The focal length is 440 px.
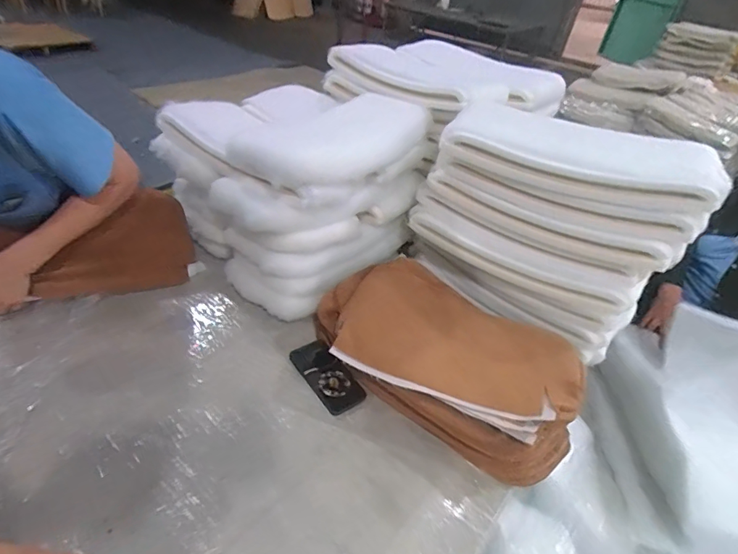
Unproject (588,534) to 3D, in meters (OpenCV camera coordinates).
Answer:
(0.484, 0.571, 1.024)

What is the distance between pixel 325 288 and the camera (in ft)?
3.09

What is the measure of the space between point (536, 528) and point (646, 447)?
39.9 centimetres

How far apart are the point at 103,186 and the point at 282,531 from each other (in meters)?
0.66

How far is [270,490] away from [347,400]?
208 millimetres

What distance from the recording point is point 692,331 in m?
1.12

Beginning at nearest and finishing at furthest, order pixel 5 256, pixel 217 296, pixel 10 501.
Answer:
1. pixel 10 501
2. pixel 5 256
3. pixel 217 296

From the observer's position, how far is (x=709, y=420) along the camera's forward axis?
1103 millimetres

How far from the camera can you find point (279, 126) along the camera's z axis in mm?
921

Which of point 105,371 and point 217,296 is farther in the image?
point 217,296

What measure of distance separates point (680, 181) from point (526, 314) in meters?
0.37

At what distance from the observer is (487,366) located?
83.0 centimetres

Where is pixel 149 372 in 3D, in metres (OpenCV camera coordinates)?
(-0.407, 0.176, 0.793)

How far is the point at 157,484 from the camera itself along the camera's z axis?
0.65 m

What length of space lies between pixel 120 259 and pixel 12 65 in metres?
0.41

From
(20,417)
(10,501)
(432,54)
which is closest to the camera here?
(10,501)

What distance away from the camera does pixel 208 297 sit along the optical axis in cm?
97.7

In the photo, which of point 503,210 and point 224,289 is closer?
point 503,210

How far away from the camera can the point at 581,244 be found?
0.86m

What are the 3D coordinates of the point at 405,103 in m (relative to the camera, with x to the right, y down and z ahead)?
(0.080, -0.397, 1.020)

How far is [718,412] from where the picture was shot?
1.10 m

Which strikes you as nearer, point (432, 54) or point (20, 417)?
point (20, 417)

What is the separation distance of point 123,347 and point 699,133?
2.59m
